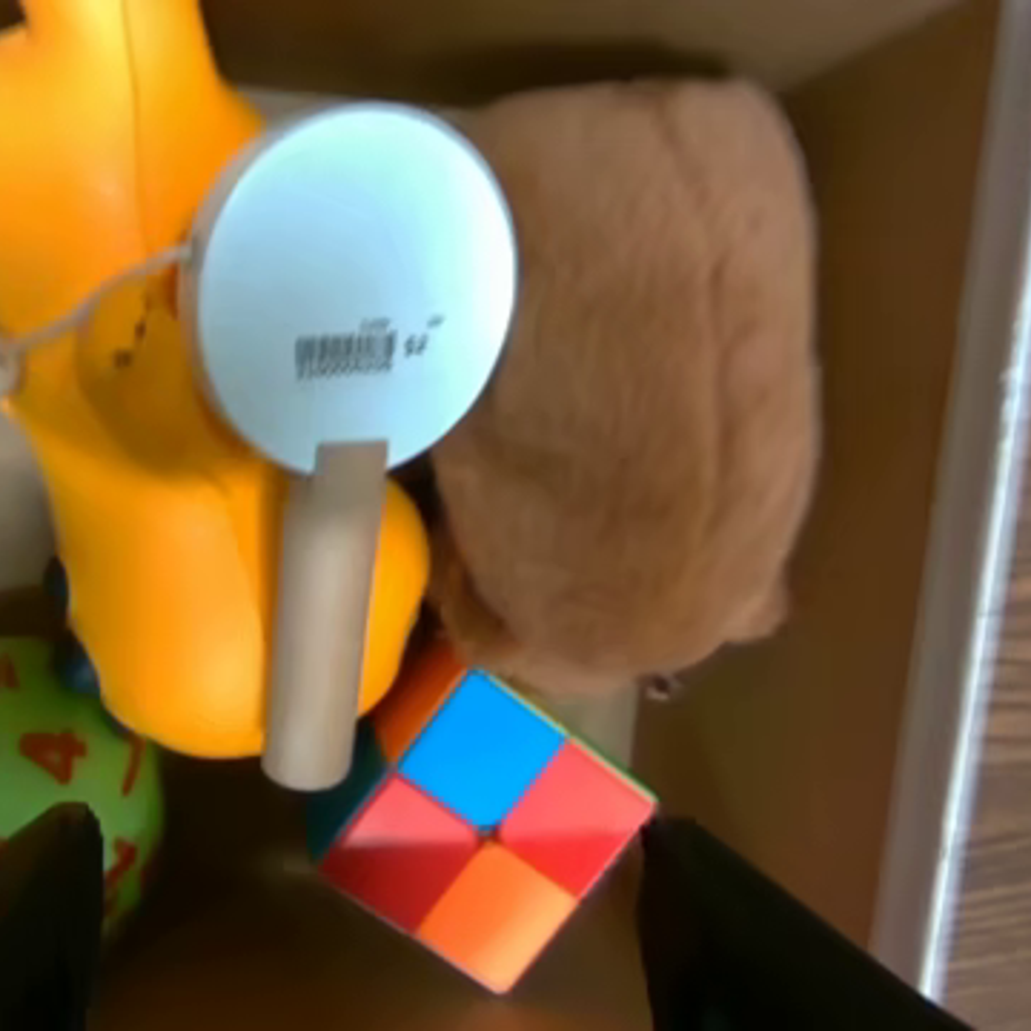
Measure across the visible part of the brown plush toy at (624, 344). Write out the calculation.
Actual span ≈ 9.5 cm
Edge pixels: (624, 84), (624, 685)
Span in pixels = 685 - 84 = 601 px
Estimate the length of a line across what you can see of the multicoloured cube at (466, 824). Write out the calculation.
Actual span ≈ 5.0 cm
Edge pixels: (393, 924), (546, 717)
Span in pixels = √((546 - 393)² + (924 - 717)²) = 257 px
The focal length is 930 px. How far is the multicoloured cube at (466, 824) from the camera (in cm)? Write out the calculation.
Depth = focal length · actual span / span in pixels = 930 · 5.0 / 257 = 18.1 cm
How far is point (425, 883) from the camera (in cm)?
17.6
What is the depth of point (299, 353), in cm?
11.1
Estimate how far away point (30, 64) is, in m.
0.128
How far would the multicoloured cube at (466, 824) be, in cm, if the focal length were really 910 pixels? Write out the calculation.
Depth = focal length · actual span / span in pixels = 910 · 5.0 / 257 = 17.7 cm
